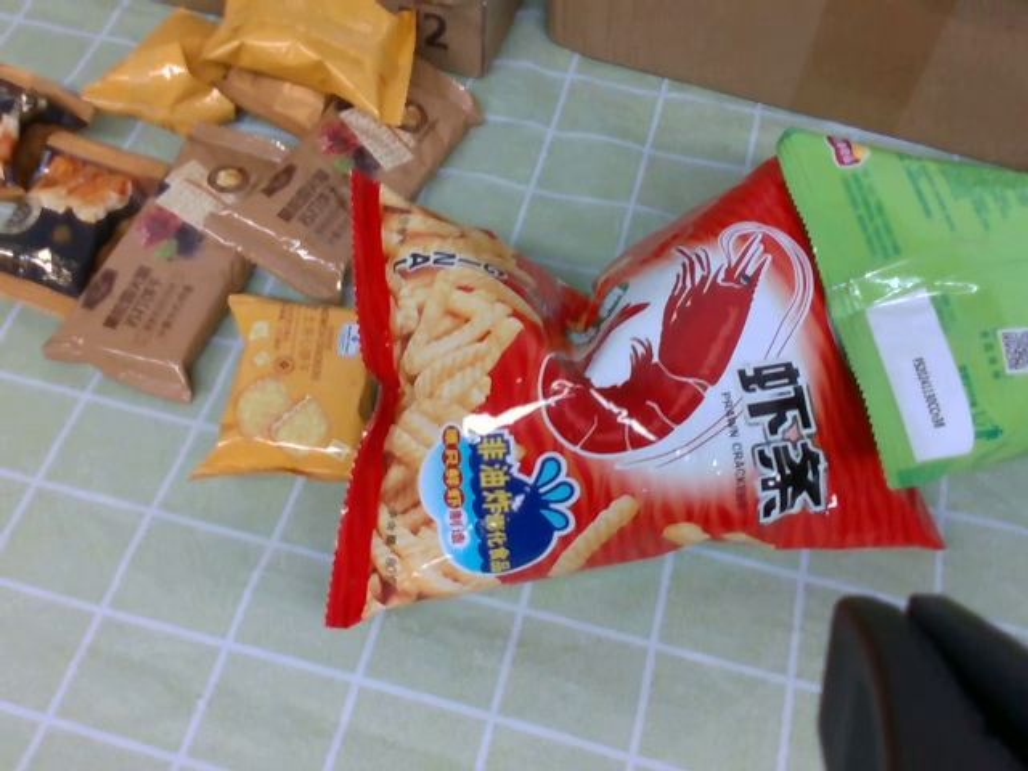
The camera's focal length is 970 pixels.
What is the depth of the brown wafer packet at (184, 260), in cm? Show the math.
True size ≈ 5.3 cm
Edges: (128, 233), (241, 287)
Apparent size = √((241 - 128)² + (287 - 233)²) = 125 px
Depth = focal length · true size / apparent size = 970 · 5.3 / 125 = 41.1 cm
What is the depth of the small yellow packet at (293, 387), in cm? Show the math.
True size ≈ 6.7 cm
Edges: (276, 471), (310, 306)
Apparent size = √((310 - 276)² + (471 - 306)²) = 168 px
Depth = focal length · true size / apparent size = 970 · 6.7 / 168 = 38.7 cm
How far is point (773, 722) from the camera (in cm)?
33.0
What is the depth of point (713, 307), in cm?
32.5
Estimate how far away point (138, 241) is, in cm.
40.7
